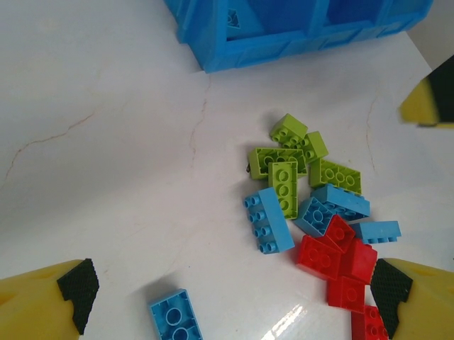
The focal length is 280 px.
how long the blue brick near [270, 229] in real life
Use mm.
Answer: 61 millimeters.
Estimate, in the real 3D scene, the distance from the light blue lego near [172, 313] to the green brick near [325, 171]. Use mm.
Answer: 226 millimeters.
